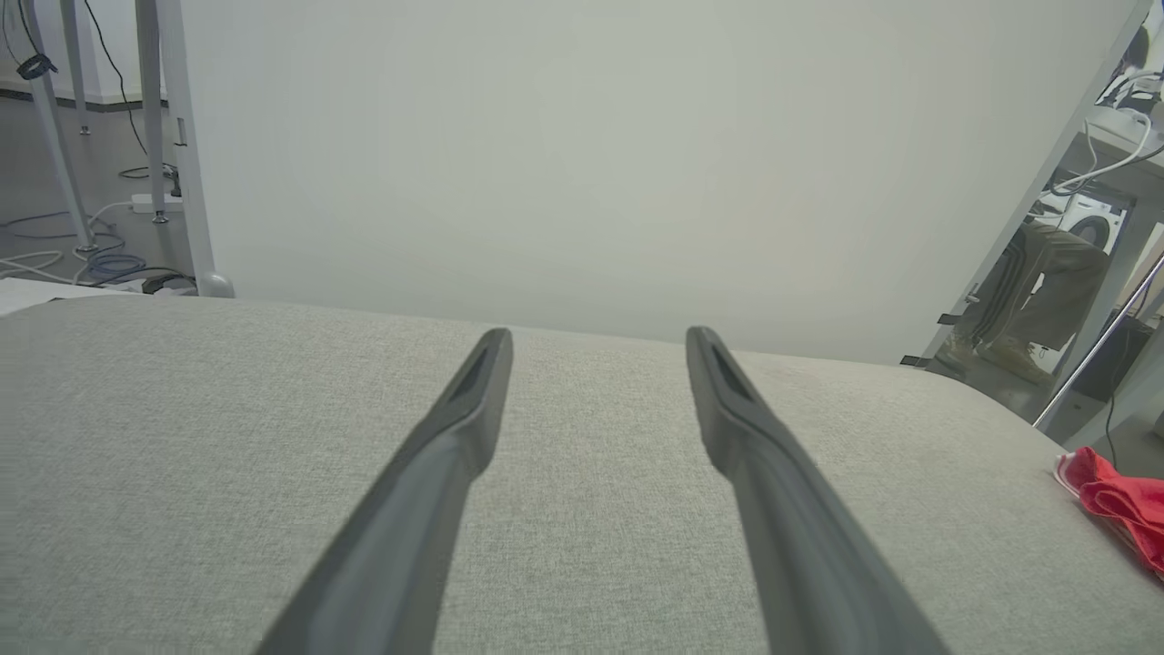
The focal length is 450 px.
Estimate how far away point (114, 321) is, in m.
0.338
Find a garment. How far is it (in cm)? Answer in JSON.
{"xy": [1044, 251], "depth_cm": 153.1}
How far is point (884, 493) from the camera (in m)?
0.331
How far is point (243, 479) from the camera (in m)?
0.234
